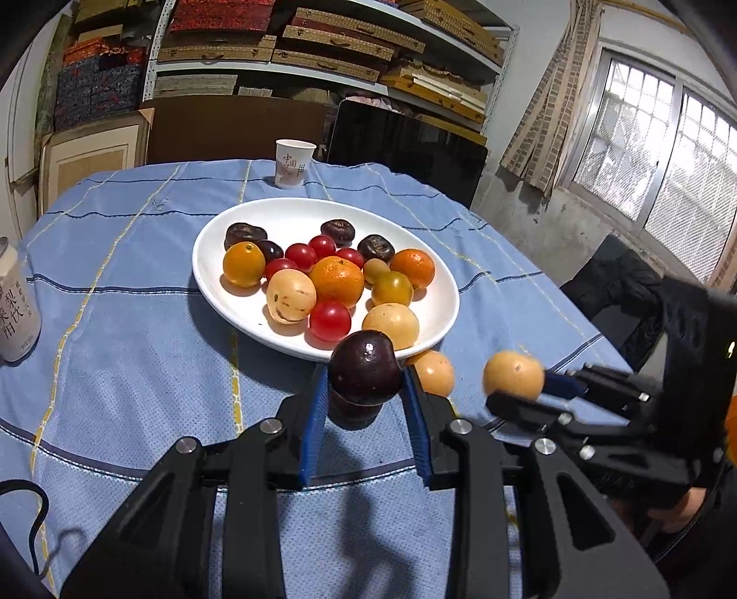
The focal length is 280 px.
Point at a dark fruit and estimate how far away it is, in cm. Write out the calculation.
Position in the image: (339, 229)
Edge pixels: (327, 221), (352, 241)
Apparent size = sqrt((352 - 327)^2 + (241 - 221)^2) = 32 px
True size: about 3.7 cm
Distance = focal length * true size / apparent size = 280 * 3.7 / 32 = 32.4 cm
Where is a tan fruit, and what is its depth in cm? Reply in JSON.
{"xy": [512, 373], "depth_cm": 14.5}
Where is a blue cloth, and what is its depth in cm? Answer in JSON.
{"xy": [134, 365], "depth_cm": 14.7}
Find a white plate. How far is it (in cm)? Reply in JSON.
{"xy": [290, 221], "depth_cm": 32.6}
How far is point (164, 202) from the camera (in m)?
0.325
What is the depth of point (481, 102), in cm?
131.0
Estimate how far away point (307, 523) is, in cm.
11.6
